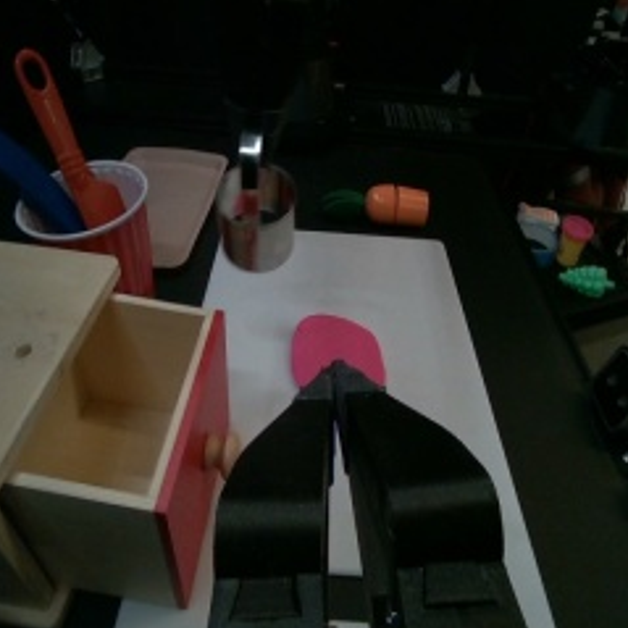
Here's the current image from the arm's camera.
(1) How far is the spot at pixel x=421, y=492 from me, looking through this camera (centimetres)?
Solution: 7.3
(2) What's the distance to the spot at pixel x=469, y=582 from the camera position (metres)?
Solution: 0.068
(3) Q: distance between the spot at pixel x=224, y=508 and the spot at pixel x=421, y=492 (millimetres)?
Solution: 35
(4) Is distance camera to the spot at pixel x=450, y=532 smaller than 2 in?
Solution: no
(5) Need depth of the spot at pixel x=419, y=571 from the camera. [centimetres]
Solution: 7.0
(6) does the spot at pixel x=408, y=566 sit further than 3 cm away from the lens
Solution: yes
